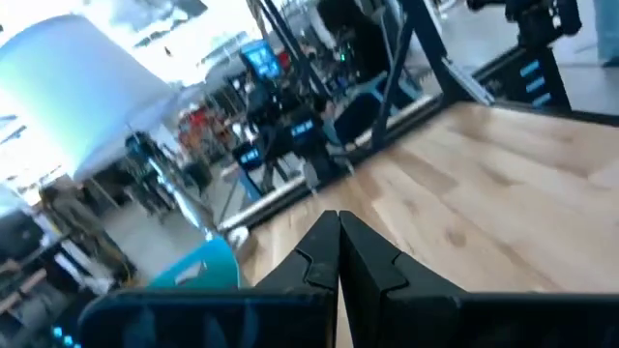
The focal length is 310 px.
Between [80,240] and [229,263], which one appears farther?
[80,240]

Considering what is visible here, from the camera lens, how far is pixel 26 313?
9.400 ft

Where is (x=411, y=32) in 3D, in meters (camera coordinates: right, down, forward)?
(0.236, -0.342, 0.737)

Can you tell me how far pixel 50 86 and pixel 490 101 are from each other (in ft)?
2.680

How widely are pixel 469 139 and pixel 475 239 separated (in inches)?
10.55

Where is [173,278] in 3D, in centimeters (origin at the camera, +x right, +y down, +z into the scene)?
(-24.4, 18.1, 55.1)

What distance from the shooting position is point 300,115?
1.964 feet

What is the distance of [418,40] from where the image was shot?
0.746 meters

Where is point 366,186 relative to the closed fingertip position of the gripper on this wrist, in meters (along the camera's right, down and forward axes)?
(0.105, 0.001, 0.555)

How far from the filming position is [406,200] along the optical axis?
1.752ft

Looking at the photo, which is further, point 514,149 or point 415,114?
point 415,114

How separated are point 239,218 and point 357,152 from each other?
1.271 ft

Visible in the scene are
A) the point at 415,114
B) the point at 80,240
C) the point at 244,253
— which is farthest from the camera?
the point at 80,240

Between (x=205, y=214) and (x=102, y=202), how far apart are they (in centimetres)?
510.0

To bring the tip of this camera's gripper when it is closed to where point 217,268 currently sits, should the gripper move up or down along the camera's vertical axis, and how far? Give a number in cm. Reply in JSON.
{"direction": "down", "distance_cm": 14.4}

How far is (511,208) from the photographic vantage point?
0.389 m

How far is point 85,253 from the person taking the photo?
365.7cm

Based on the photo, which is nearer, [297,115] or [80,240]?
[297,115]

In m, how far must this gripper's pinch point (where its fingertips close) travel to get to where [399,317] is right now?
0.058

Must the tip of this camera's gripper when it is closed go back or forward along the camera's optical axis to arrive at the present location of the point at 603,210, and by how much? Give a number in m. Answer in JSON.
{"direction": "forward", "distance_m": 0.209}

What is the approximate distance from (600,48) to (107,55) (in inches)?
140.20

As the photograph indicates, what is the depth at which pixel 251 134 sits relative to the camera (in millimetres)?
631

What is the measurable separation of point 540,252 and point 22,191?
4.829 metres

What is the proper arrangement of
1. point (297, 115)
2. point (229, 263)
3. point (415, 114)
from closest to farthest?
1. point (229, 263)
2. point (297, 115)
3. point (415, 114)

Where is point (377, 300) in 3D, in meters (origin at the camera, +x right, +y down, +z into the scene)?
(0.013, 0.025, 0.063)

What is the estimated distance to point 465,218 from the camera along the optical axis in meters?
0.420

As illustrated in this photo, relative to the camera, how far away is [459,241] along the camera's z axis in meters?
0.393
